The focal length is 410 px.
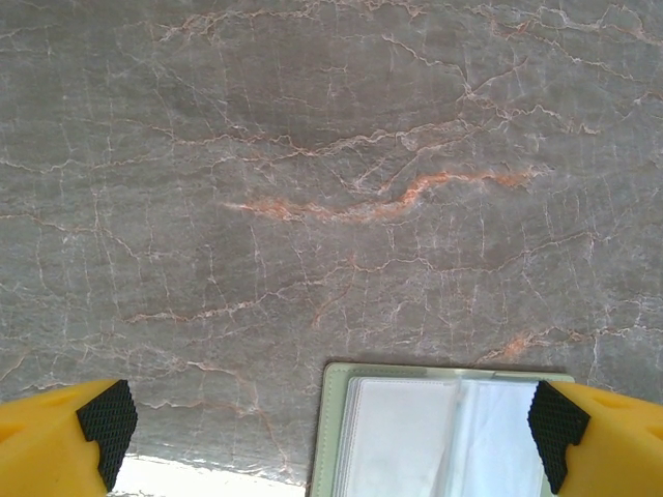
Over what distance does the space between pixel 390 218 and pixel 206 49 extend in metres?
0.123

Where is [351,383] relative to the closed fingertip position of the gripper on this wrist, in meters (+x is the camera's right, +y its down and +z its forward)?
(0.012, 0.035, 0.117)

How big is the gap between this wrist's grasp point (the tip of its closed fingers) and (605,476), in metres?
0.053

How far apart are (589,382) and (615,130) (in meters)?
0.161

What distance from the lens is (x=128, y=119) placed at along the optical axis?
185mm

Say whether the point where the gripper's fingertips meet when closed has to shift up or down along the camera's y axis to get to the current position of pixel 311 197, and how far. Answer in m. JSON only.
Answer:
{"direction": "up", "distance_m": 0.061}

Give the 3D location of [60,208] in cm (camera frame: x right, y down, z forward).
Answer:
(-11.8, -1.8, 17.9)

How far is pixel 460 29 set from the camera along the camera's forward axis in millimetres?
225

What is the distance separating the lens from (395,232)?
0.723 feet

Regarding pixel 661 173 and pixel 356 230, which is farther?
pixel 661 173

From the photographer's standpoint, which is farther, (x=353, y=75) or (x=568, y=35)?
(x=568, y=35)

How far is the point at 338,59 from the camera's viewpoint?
208 mm

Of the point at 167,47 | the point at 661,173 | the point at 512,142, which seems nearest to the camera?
the point at 167,47

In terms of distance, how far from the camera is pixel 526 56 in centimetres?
23.7

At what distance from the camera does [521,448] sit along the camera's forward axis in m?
0.241

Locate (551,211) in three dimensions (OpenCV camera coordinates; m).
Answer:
(0.137, -0.023, 0.246)

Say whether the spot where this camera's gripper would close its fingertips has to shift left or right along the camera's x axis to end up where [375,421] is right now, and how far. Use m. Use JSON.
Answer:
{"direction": "right", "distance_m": 0.024}

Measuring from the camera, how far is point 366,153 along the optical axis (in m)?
0.214

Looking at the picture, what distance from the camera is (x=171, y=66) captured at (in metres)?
0.188

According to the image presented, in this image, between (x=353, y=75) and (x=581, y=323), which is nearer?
(x=353, y=75)

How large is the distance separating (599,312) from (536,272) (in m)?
0.056

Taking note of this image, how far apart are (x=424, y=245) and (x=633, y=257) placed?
0.152 m

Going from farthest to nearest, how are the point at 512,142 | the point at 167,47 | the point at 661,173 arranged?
the point at 661,173 → the point at 512,142 → the point at 167,47

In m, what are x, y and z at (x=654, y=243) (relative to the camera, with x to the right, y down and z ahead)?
(0.217, -0.004, 0.267)

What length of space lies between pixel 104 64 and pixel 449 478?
272 mm

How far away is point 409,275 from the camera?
0.224 metres

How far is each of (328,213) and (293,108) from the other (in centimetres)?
5.6
